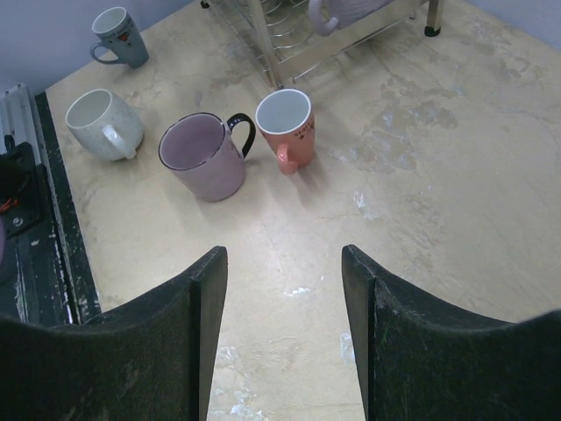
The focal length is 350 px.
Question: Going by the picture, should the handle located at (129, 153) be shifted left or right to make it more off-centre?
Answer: left

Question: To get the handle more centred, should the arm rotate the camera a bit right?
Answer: no

